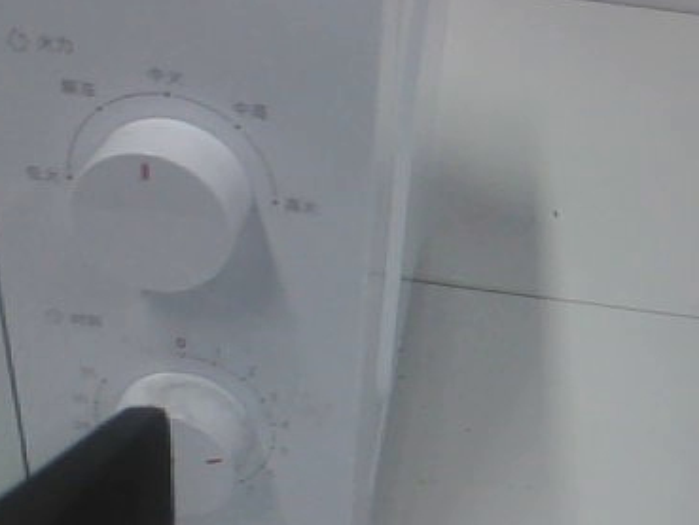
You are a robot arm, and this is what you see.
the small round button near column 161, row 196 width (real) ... 1.4 inches.
